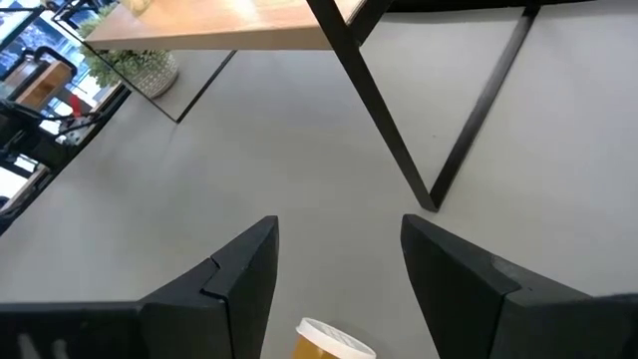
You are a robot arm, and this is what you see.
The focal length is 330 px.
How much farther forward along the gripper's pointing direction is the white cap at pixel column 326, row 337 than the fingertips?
0.037 m
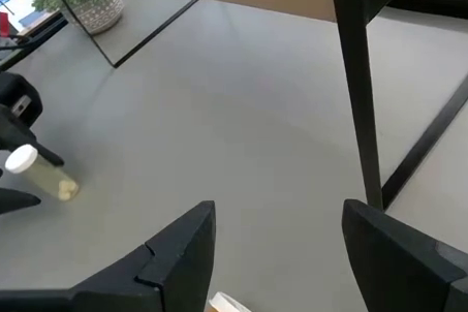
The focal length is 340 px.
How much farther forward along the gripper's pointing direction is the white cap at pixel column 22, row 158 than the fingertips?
0.175 m
